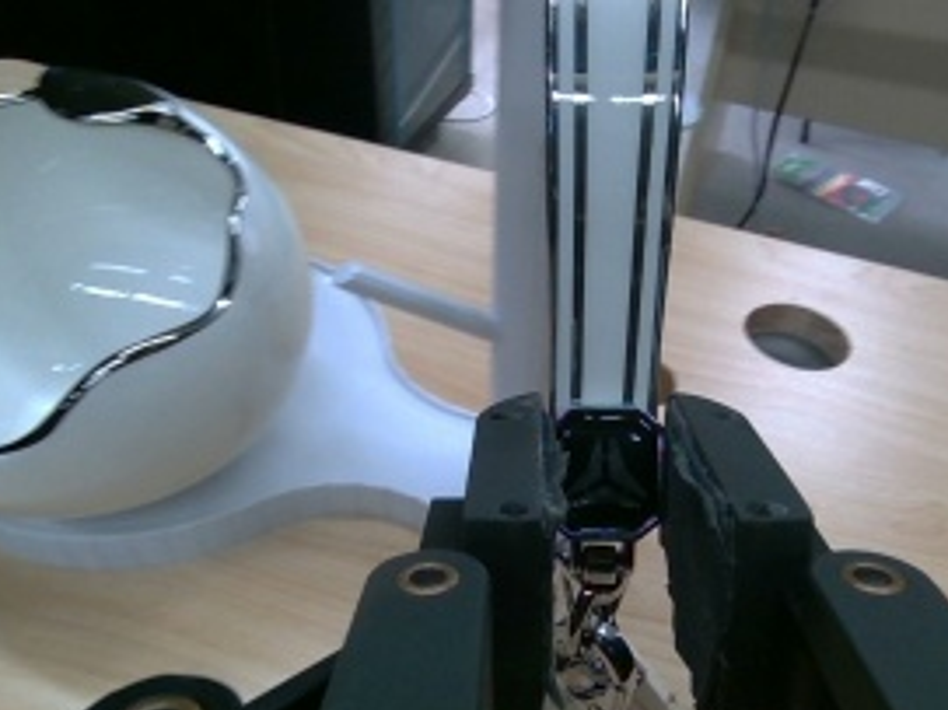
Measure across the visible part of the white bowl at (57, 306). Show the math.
True span: about 12.3 cm
Opposite edges: (57, 71), (57, 515)
Span in pixels = 515 - 71 = 444 px
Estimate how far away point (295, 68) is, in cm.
132.6
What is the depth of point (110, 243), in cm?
25.9
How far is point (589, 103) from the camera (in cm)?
8.8
